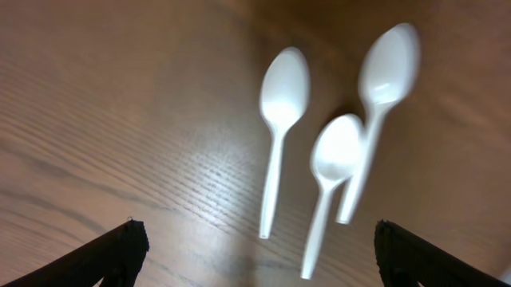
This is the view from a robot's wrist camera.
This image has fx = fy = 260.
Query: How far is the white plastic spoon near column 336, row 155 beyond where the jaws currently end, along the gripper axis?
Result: Still 12.0 cm.
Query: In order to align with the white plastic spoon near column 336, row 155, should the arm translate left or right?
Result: The white plastic spoon near column 336, row 155? right.
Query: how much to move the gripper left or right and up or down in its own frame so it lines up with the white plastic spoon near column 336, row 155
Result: Shift 6.7 cm right and 3.1 cm down.
